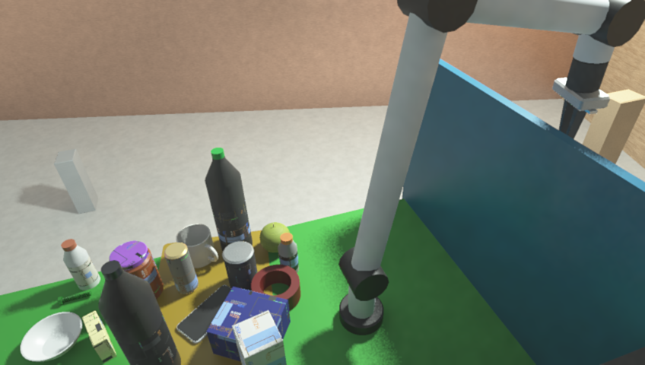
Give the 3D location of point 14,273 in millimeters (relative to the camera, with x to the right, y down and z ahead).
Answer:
(-1747, 515, 2310)

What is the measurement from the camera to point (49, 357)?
0.88 m

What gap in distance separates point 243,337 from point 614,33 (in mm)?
793

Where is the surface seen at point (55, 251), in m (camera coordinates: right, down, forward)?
(-1.597, 0.412, 2.442)

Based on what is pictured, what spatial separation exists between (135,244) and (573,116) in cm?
98.2

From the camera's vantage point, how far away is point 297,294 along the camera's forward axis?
0.97 m

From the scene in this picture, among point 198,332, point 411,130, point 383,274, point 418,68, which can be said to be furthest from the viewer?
point 198,332

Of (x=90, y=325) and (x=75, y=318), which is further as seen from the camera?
(x=75, y=318)

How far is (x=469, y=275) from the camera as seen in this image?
3.340 ft

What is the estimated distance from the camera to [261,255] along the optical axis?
3.655ft

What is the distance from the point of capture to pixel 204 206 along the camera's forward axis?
108.10 inches

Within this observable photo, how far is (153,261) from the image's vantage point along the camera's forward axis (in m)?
0.97

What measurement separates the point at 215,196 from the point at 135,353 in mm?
381

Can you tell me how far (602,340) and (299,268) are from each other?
65.9 cm

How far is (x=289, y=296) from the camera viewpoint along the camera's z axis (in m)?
0.94

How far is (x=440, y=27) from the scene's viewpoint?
0.55 m

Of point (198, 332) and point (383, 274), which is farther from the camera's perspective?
point (198, 332)

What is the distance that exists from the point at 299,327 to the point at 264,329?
0.25 metres

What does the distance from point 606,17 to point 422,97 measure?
337 millimetres

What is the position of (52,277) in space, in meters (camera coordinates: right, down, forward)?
(-1.512, 0.529, 2.279)

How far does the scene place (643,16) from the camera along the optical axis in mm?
668

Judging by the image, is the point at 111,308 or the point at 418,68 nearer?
the point at 418,68

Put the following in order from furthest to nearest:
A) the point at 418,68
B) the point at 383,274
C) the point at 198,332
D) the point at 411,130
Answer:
1. the point at 198,332
2. the point at 383,274
3. the point at 411,130
4. the point at 418,68
